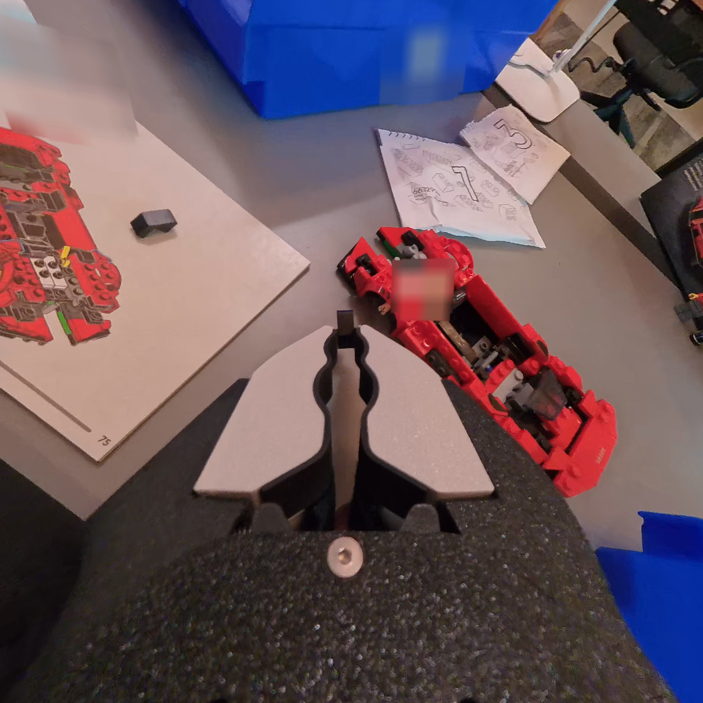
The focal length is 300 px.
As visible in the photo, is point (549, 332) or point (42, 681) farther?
point (549, 332)

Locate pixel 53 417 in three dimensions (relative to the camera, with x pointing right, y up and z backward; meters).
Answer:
(-0.108, -0.024, -0.108)

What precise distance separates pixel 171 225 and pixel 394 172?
156 millimetres

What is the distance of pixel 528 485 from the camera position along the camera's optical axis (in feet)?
0.212

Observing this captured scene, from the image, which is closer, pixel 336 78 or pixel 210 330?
pixel 210 330

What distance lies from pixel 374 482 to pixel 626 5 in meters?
1.757

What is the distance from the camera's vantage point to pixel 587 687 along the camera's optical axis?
3.8 centimetres

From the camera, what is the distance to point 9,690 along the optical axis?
0.074m

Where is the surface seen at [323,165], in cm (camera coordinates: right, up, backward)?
(-1.9, 12.4, -19.9)

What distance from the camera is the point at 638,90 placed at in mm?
1746

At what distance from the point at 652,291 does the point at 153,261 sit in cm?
40.8

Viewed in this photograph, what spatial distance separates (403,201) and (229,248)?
125mm

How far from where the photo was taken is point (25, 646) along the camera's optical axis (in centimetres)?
7.7

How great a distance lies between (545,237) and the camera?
0.258 metres

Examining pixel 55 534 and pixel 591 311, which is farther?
pixel 591 311

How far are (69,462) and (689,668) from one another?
0.799ft

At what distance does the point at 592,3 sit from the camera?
2674 mm

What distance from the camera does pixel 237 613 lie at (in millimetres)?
44

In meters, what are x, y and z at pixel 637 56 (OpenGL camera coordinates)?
(1.475, 1.527, -1.547)

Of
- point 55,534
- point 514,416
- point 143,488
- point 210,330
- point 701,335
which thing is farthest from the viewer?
point 701,335

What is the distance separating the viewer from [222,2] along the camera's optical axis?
0.143 meters

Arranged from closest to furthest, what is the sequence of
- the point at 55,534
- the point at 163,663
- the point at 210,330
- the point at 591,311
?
the point at 163,663 → the point at 55,534 → the point at 210,330 → the point at 591,311

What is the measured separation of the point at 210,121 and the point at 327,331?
0.162m
